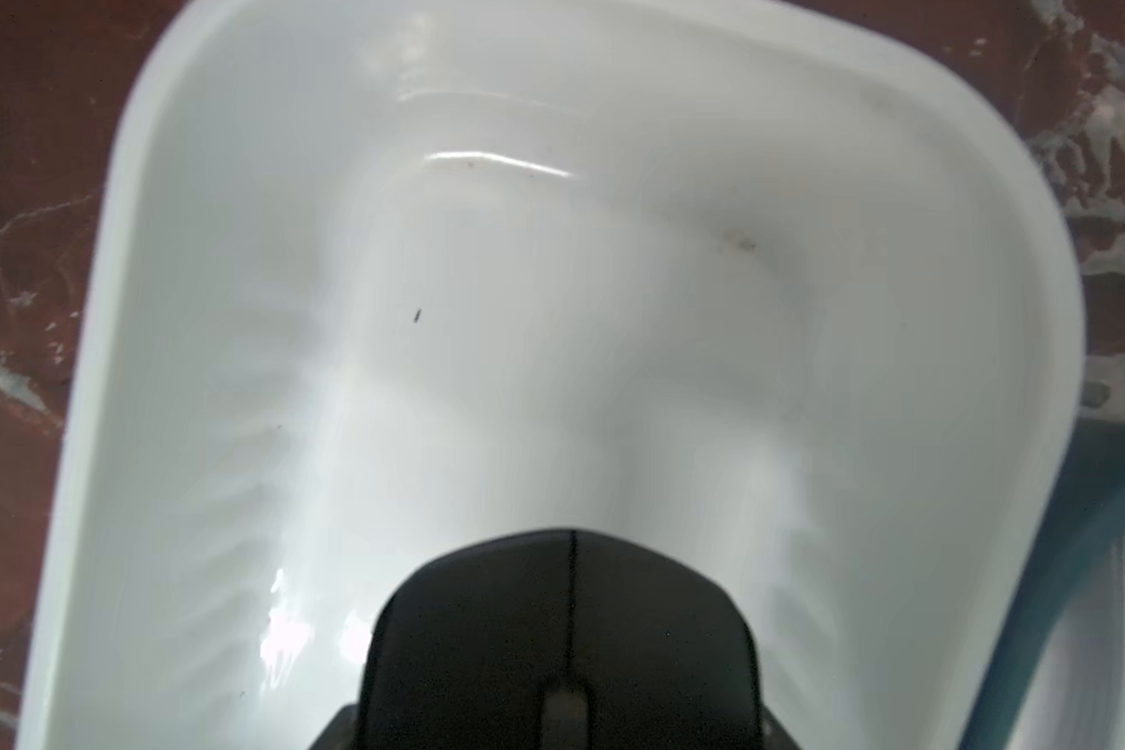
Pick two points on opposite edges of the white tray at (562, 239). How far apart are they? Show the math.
Actual size ≈ 16.9 cm
Edge pixels: (72, 396), (1026, 551)
Size in the image = √((1026 − 72)² + (551 − 396)²) = 967 px
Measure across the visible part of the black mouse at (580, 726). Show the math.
Actual size ≈ 5.2 cm
Edge pixels: (356, 726), (760, 726)
Size in the image = 760 − 356 = 404 px
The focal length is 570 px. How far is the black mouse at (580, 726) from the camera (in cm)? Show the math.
Distance from the camera = focal length × actual size / size in the image = 570 × 5.2 / 404 = 7.3 cm
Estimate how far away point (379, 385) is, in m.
0.164
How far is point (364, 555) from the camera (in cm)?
17.0
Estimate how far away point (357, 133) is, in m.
0.137
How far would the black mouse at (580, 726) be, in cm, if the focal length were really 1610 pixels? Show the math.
Distance from the camera = focal length × actual size / size in the image = 1610 × 5.2 / 404 = 20.7 cm
